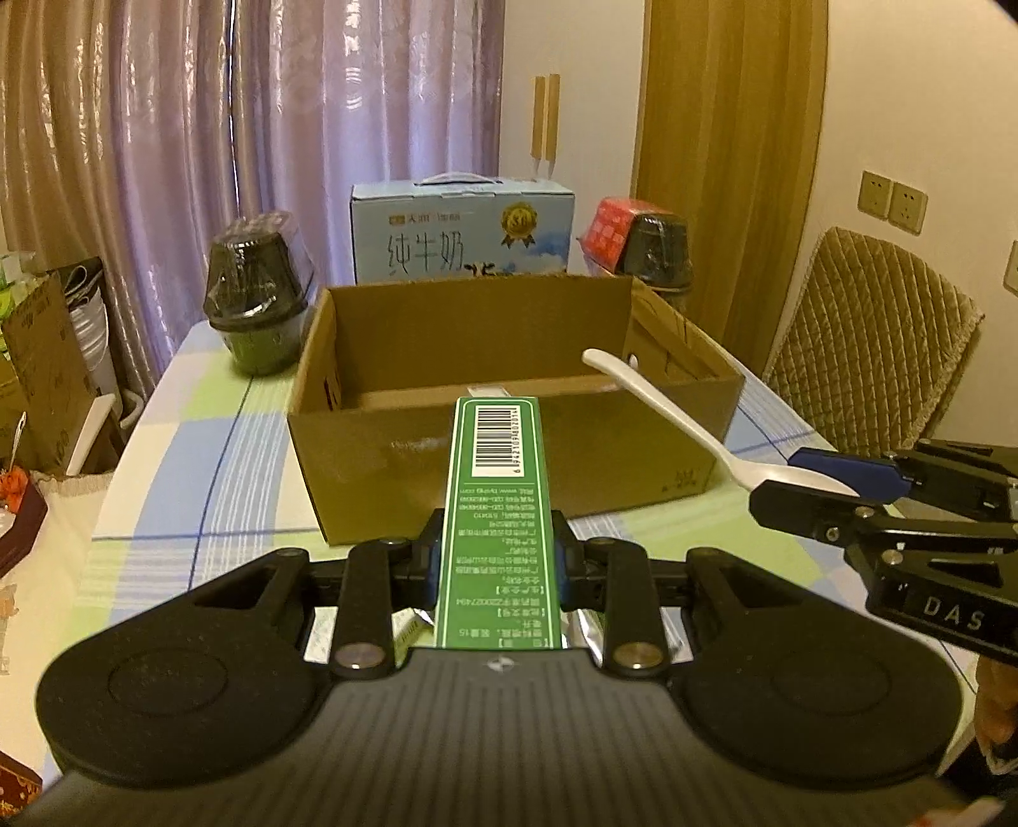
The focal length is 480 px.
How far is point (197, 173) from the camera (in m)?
1.079
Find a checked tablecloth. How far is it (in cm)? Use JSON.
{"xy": [191, 458], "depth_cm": 41.4}
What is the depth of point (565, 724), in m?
0.048
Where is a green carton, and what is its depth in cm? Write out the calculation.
Position in the image: (500, 509)
Edges: (443, 523), (551, 521)
Size in the image = sqrt((551 - 443)**2 + (523 - 521)**2) = 108 px
True size ~ 2.9 cm
Distance from the camera = focal length * true size / size in the image = 480 * 2.9 / 108 = 12.9 cm
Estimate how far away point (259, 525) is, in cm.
36.0
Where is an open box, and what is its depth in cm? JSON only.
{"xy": [413, 456], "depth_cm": 31.4}
